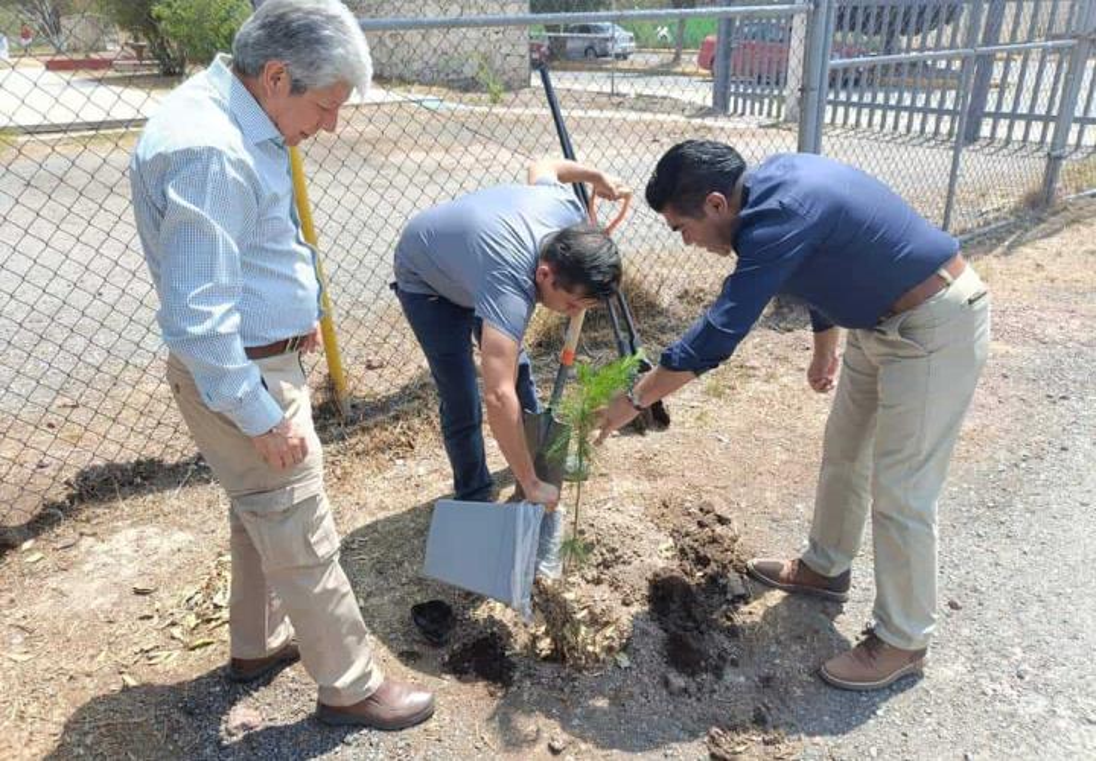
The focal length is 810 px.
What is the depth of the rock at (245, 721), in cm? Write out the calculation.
Edges: (225, 720), (262, 720)
Real span ~ 10.6 cm
Span in the image = 262 - 225 = 37 px
Distance from the camera = focal length * real span / span in the image = 810 * 10.6 / 37 = 232.1 cm
